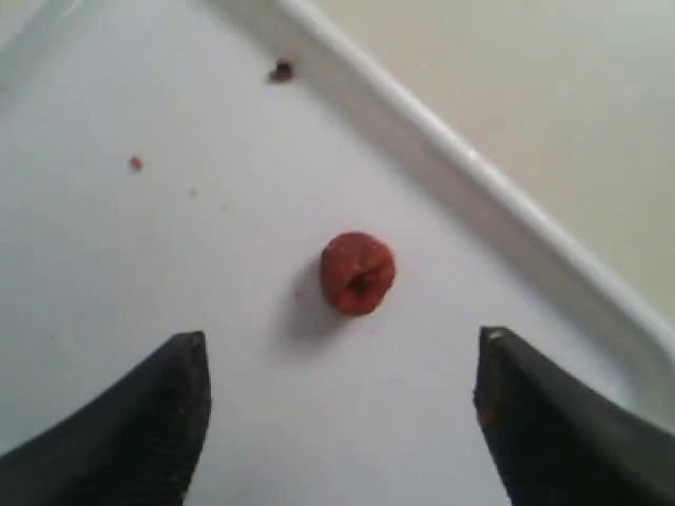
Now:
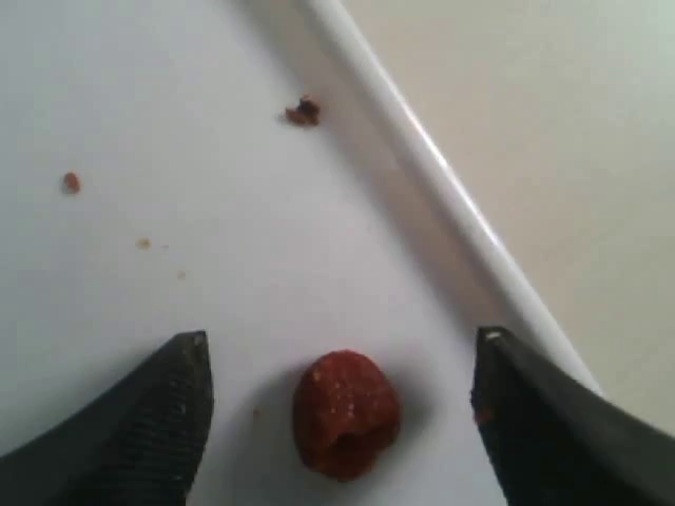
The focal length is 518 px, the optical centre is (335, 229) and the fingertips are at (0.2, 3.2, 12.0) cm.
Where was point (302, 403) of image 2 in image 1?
[324, 267]
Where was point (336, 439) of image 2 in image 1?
[350, 278]
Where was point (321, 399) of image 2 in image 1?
[336, 259]
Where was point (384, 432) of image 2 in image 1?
[383, 275]
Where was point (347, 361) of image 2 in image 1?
[351, 235]
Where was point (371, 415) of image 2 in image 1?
[371, 260]
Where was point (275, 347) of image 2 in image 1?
[300, 243]
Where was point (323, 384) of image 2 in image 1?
[336, 251]
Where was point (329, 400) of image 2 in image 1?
[341, 258]
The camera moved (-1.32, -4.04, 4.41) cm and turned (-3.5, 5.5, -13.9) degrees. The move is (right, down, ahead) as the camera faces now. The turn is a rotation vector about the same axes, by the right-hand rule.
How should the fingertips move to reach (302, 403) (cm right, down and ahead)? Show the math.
Match in image 1: (324, 267)
Lens distortion: small
Corrected for the turn = (324, 267) rotated by (3.5, -5.5, 13.9) degrees = (270, 226)
Disparity in y = 226 - 403 = -177 px
Pixels from centre = 226 - 229 = -3 px
Depth = (focal length * move down - pixels from centre * move ahead) / disparity = (518 * (-4.04) - (-3) * 4.41) / (-177) = (-2092.72 - (-13.23)) / (-177) = -2079.49 / (-177) = 11.7 cm
Right of the camera = (x - centre x) * depth / focal length = (302 - 335) * 11.7 / 518 = -0.7 cm
Down from the camera = (y - centre y) * depth / focal length = (403 - 229) * 11.7 / 518 = 3.9 cm
Offset = (right, down, depth) - fingertips = (-0.7, 3.9, 11.7) - (0.2, 3.2, 12.0) = (-0.9, 0.7, -0.3) cm
Would closing now pinch that exact spot? yes
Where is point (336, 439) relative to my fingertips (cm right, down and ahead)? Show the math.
Match in image 1: (350, 278)
Lens distortion: small
Corrected for the turn = (350, 278) rotated by (3.5, -5.5, 13.9) degrees = (292, 243)
Disparity in y = 243 - 439 = -196 px
Pixels from centre = 243 - 229 = 14 px
Depth = (focal length * move down - pixels from centre * move ahead) / disparity = (518 * (-4.04) - 14 * 4.41) / (-196) = (-2092.72 - 61.74) / (-196) = -2154.46 / (-196) = 11.0 cm
Right of the camera = (x - centre x) * depth / focal length = (336 - 335) * 11.0 / 518 = 0.0 cm
Down from the camera = (y - centre y) * depth / focal length = (439 - 229) * 11.0 / 518 = 4.5 cm
Offset = (right, down, depth) - fingertips = (0.0, 4.5, 11.0) - (0.2, 3.2, 12.0) = (-0.2, 1.3, -1.0) cm
Would closing now pinch that exact spot? yes
